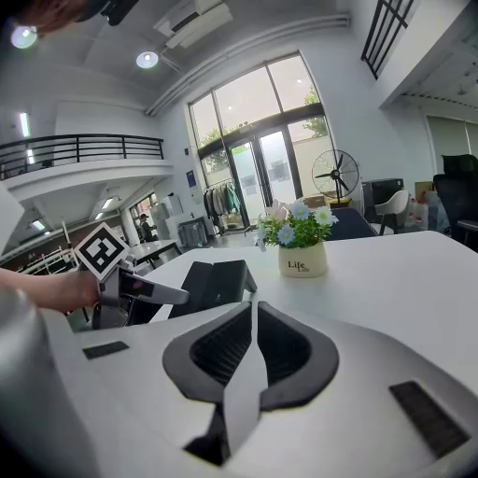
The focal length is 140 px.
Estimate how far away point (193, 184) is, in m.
3.724
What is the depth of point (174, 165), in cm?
378.1
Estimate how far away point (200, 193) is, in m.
3.740
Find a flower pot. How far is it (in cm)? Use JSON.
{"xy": [299, 254], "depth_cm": 30.3}
